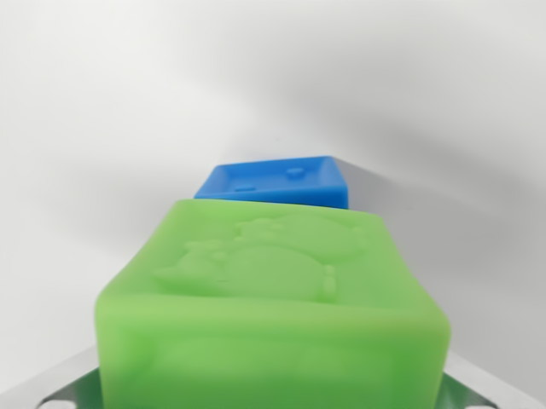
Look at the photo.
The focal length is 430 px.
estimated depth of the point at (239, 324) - 69 mm
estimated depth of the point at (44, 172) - 196 mm
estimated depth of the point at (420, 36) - 180 mm
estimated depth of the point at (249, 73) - 184 mm
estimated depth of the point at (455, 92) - 187 mm
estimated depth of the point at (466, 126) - 191 mm
